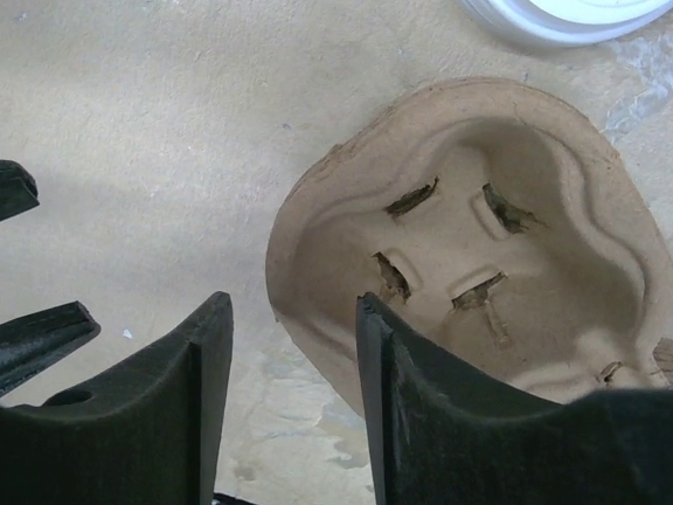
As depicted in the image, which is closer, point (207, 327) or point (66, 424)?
point (66, 424)

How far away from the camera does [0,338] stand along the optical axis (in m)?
0.092

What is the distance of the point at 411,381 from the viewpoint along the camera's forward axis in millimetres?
84

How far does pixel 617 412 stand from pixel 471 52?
0.180m

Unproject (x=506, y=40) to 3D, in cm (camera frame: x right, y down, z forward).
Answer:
(6.1, -7.7, 18.8)

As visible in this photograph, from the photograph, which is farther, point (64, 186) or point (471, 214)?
point (64, 186)

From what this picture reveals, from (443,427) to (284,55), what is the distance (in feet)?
0.558

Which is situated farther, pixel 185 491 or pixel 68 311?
pixel 68 311

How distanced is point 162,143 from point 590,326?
6.96 inches

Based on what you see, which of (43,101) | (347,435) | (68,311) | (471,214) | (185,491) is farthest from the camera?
(347,435)

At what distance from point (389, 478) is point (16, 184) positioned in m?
0.098

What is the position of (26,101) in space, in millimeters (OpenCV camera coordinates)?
(-136, -66, 211)

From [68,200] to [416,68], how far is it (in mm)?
166

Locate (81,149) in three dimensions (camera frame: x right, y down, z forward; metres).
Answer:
(-0.114, -0.046, 0.218)

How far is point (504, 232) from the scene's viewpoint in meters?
0.185

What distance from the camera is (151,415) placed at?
0.214 ft

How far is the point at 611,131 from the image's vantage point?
0.199 m

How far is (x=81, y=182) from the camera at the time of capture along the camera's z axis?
0.225 m

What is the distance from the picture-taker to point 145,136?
8.40 inches

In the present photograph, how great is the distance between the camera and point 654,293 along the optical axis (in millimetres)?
148

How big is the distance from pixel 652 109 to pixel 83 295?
26.3 centimetres

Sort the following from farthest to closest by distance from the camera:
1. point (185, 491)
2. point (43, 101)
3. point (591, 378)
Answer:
1. point (43, 101)
2. point (591, 378)
3. point (185, 491)

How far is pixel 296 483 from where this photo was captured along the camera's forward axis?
0.294m
